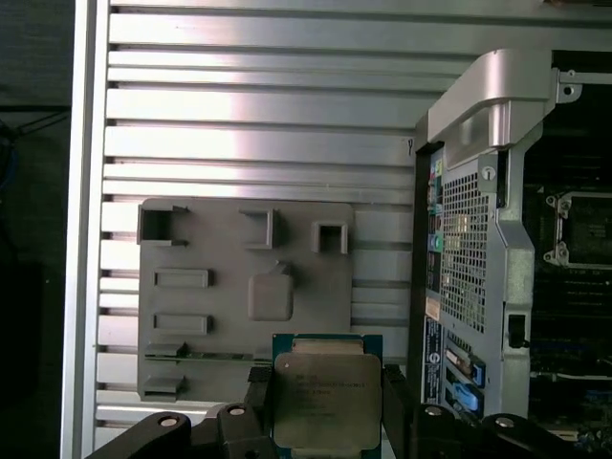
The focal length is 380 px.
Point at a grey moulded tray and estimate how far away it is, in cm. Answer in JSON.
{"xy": [239, 272], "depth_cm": 38.9}
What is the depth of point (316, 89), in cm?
39.5
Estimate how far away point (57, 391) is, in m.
1.245
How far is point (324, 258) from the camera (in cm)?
38.8
